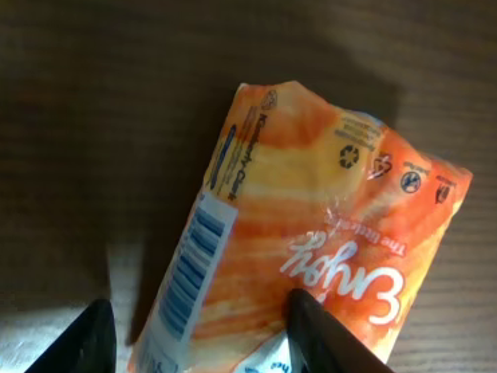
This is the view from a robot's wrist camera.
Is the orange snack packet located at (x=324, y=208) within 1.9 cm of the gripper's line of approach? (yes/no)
No.

